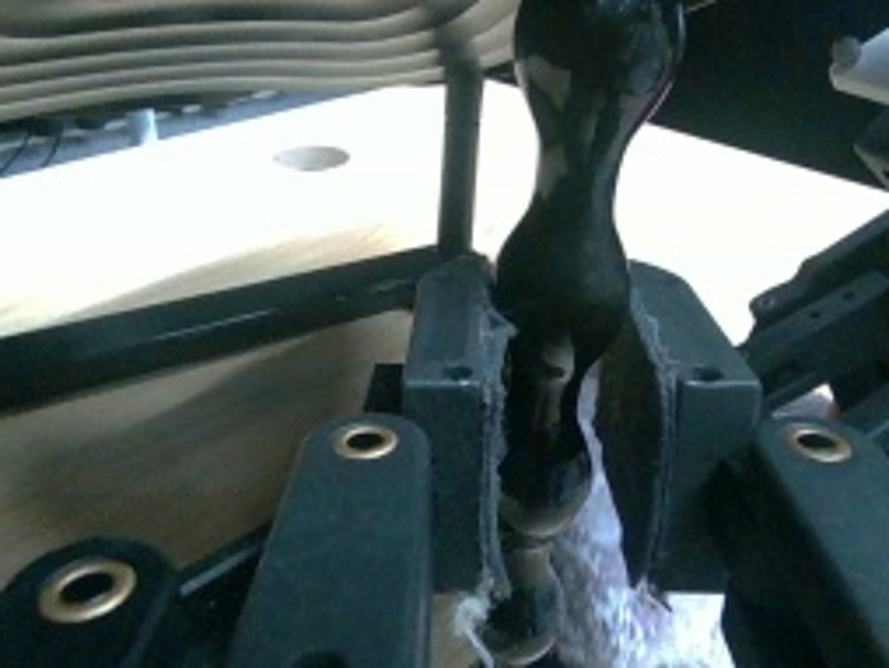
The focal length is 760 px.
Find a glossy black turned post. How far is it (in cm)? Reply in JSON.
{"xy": [603, 12], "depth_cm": 7.7}
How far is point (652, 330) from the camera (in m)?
0.087
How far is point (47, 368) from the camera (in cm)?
27.2
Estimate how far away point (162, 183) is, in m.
0.440
